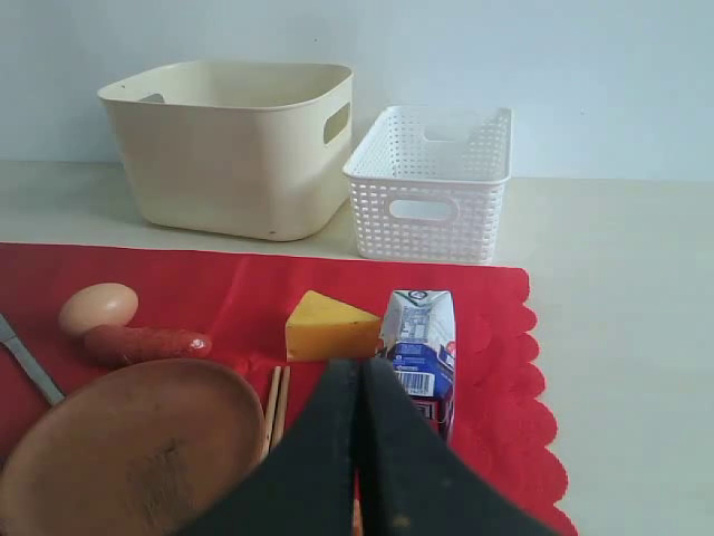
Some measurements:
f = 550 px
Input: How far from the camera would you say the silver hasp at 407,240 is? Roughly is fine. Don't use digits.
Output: not in this picture
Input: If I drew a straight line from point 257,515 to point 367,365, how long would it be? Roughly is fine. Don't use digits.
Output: five centimetres
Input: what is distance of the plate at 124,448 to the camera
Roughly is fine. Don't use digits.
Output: thirty-four centimetres
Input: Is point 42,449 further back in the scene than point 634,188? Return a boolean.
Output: false
